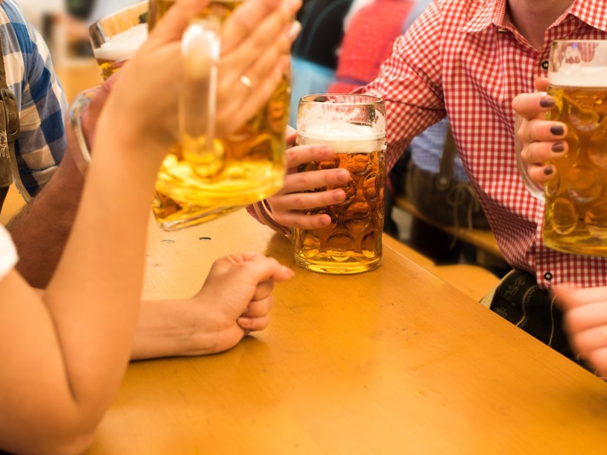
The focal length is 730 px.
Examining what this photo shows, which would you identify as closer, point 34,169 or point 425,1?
point 34,169

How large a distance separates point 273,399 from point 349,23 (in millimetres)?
2820

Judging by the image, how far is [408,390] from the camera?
0.80 meters

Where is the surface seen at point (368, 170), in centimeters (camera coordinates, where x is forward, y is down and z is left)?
(111, -9, -10)

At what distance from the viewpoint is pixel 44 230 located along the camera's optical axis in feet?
3.36

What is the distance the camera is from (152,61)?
1.97 feet

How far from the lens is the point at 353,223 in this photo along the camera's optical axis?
1.12 metres

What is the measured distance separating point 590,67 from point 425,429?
1.47 feet

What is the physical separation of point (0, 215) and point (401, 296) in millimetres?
818

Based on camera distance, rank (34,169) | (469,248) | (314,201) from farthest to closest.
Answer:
(469,248), (34,169), (314,201)

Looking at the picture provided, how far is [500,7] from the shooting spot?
1446 mm

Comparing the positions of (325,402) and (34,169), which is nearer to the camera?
(325,402)

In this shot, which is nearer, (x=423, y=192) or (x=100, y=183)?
(x=100, y=183)

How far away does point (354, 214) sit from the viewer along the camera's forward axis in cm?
112

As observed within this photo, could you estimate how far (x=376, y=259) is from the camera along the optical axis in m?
1.14

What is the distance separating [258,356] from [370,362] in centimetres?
13

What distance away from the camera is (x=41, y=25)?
465cm

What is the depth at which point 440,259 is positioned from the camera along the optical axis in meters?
2.78

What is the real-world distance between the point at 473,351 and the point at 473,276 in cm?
143

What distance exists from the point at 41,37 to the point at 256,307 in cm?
86

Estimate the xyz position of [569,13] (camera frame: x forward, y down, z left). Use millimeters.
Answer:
(1354, -395, -489)

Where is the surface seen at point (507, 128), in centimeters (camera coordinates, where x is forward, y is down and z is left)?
(152, -21, -42)

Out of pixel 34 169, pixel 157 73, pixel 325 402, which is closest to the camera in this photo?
pixel 157 73
